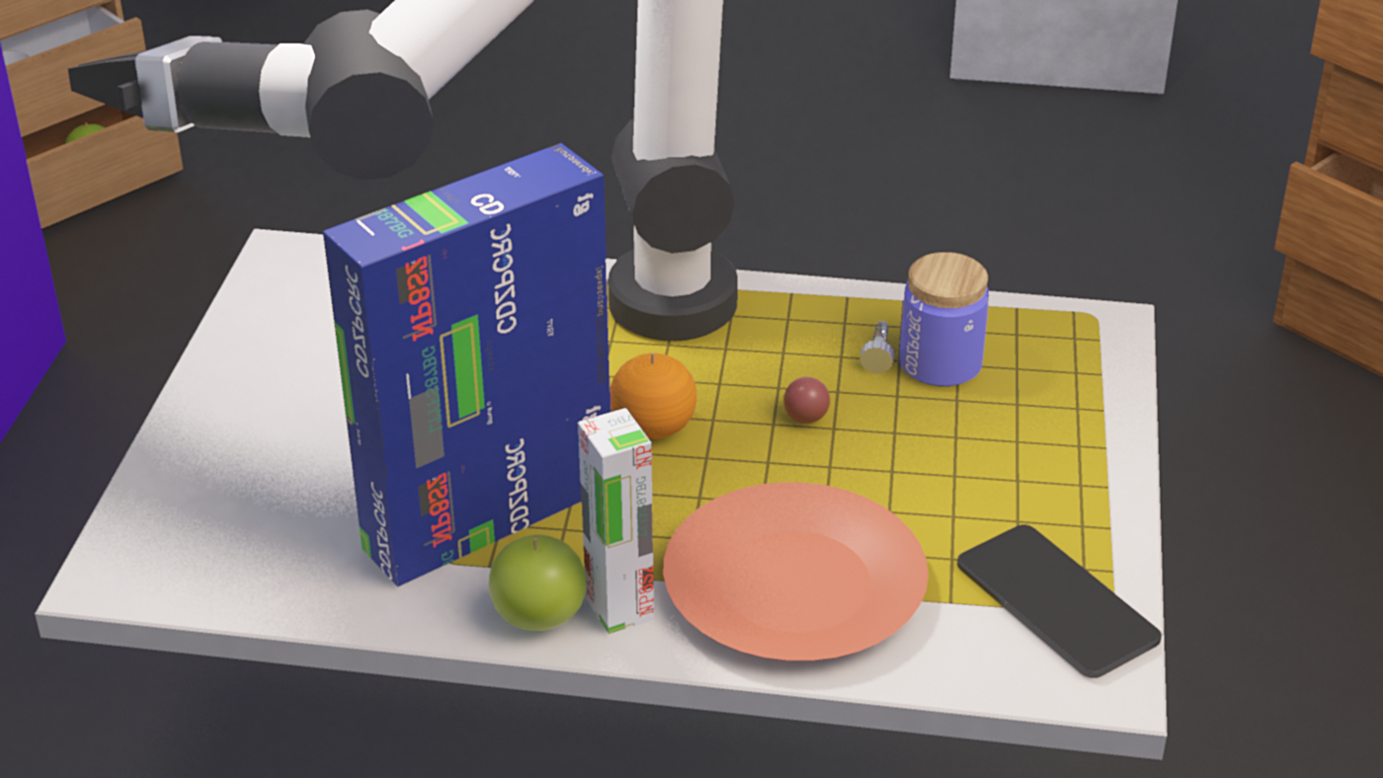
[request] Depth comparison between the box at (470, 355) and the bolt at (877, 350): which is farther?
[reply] the bolt
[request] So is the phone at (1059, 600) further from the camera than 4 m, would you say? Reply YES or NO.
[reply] NO
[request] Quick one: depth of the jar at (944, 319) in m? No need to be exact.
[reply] about 1.8 m
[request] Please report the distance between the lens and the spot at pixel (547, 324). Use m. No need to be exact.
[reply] about 1.6 m
